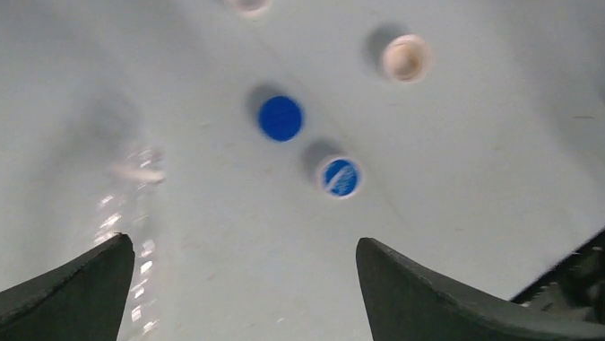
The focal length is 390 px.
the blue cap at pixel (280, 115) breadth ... 28 mm
